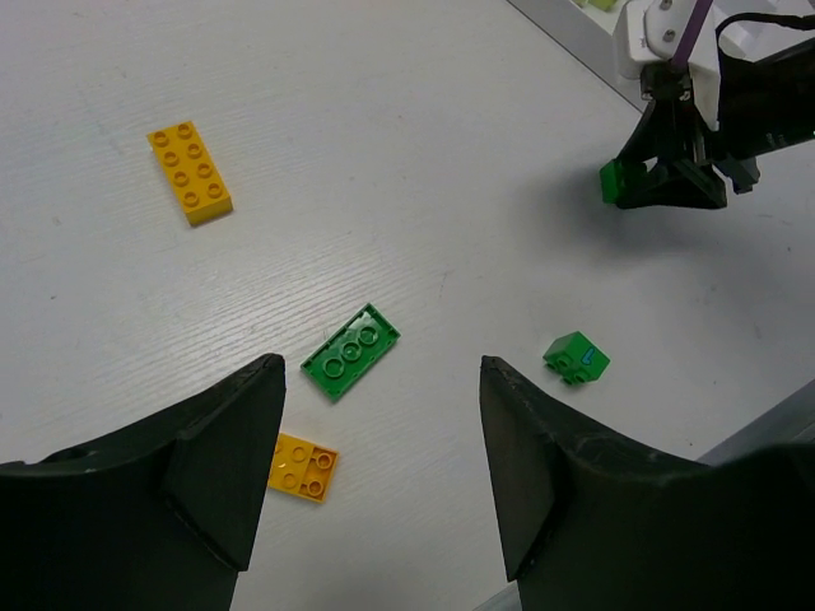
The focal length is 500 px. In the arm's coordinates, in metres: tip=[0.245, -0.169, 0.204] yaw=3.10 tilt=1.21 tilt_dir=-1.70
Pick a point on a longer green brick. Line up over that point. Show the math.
Longer green brick: pixel (350, 353)
Spot straight below the gripper: (322, 422)
Offset right in the image: about 0.015 m
Offset up in the image: about 0.046 m
Image right, in the arm's axes = (cos(yaw), sin(yaw)) = (cos(3.10), sin(3.10)) = (-0.999, 0.042)
Image up, in the arm's axes = (-sin(yaw), cos(yaw)) = (-0.042, -0.999)
Move = offset right * image right + offset up * image up = 0.015 * (-0.999, 0.042) + 0.046 * (-0.042, -0.999) = (-0.017, -0.045) m
New position = tip + move = (0.245, -0.169) + (-0.017, -0.045) = (0.228, -0.214) m
Length of the move = sqrt((-0.017)^2 + (-0.045)^2) = 0.048 m
Lined up already (within 0.02 m)? 0.048 >= 0.02, so no
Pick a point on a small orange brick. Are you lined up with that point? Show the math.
Small orange brick: pixel (303, 465)
Spot straight below the gripper: (322, 422)
Offset right in the image: about -0.012 m
Offset up in the image: about -0.027 m
Image right, in the arm's axes = (cos(yaw), sin(yaw)) = (cos(3.10), sin(3.10)) = (-0.999, 0.042)
Image up, in the arm's axes = (-sin(yaw), cos(yaw)) = (-0.042, -0.999)
Move = offset right * image right + offset up * image up = -0.012 * (-0.999, 0.042) + (-0.027) * (-0.042, -0.999) = (0.013, 0.026) m
New position = tip + move = (0.245, -0.169) + (0.013, 0.026) = (0.258, -0.143) m
Length of the move = sqrt(0.013^2 + 0.026^2) = 0.029 m
Lined up (within 0.02 m)? 0.029 >= 0.02, so no
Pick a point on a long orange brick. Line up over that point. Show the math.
Long orange brick: pixel (189, 171)
Spot straight below the gripper: (322, 422)
Offset right in the image: about -0.100 m
Offset up in the image: about 0.159 m
Image right, in the arm's axes = (cos(yaw), sin(yaw)) = (cos(3.10), sin(3.10)) = (-0.999, 0.042)
Image up, in the arm's axes = (-sin(yaw), cos(yaw)) = (-0.042, -0.999)
Move = offset right * image right + offset up * image up = -0.100 * (-0.999, 0.042) + 0.159 * (-0.042, -0.999) = (0.093, -0.163) m
New position = tip + move = (0.245, -0.169) + (0.093, -0.163) = (0.338, -0.332) m
Length of the move = sqrt(0.093^2 + (-0.163)^2) = 0.188 m
Lined up already (within 0.02 m)? 0.188 >= 0.02, so no
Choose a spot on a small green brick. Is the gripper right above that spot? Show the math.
Small green brick: pixel (576, 357)
Spot straight below the gripper: (322, 422)
Offset right in the image: about 0.168 m
Offset up in the image: about 0.046 m
Image right, in the arm's axes = (cos(yaw), sin(yaw)) = (cos(3.10), sin(3.10)) = (-0.999, 0.042)
Image up, in the arm's axes = (-sin(yaw), cos(yaw)) = (-0.042, -0.999)
Move = offset right * image right + offset up * image up = 0.168 * (-0.999, 0.042) + 0.046 * (-0.042, -0.999) = (-0.170, -0.039) m
New position = tip + move = (0.245, -0.169) + (-0.170, -0.039) = (0.075, -0.208) m
Length of the move = sqrt((-0.170)^2 + (-0.039)^2) = 0.174 m
Lined up (within 0.02 m)? 0.174 >= 0.02, so no
